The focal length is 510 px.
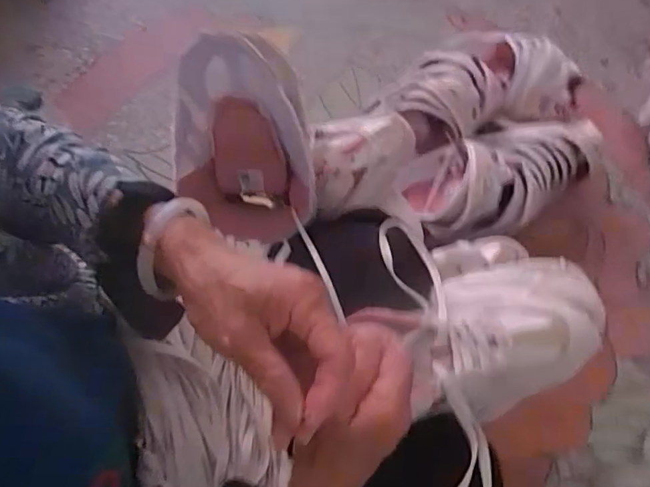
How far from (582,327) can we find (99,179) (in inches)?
16.41

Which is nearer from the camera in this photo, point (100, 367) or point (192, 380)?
point (100, 367)

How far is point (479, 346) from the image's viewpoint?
1.443 ft

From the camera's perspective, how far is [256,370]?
26.9 centimetres

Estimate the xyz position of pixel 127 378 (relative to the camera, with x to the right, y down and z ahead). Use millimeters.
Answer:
(-152, 104, 387)

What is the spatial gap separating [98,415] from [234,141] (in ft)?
1.172

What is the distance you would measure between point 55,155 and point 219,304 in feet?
0.546

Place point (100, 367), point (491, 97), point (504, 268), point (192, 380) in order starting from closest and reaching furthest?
1. point (100, 367)
2. point (192, 380)
3. point (504, 268)
4. point (491, 97)

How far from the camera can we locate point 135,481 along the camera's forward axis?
0.362 meters

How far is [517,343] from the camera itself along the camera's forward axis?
1.445ft

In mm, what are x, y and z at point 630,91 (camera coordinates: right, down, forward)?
(669, -333, 1128)

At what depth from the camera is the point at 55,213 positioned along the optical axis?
1.101 feet

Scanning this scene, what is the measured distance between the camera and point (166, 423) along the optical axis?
38.7 cm

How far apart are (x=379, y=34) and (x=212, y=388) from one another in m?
0.988

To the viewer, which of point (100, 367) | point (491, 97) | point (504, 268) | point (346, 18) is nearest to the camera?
point (100, 367)

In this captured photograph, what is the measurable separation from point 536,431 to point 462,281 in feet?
1.790

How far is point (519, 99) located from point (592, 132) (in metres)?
0.150

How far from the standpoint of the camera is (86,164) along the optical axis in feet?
1.087

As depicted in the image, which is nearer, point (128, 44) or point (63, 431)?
point (63, 431)

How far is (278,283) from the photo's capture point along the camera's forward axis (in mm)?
275

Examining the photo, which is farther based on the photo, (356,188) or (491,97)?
(491,97)

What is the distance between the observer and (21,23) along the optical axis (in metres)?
1.028

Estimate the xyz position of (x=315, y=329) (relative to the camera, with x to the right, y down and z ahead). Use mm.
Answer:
(-5, 45, 266)
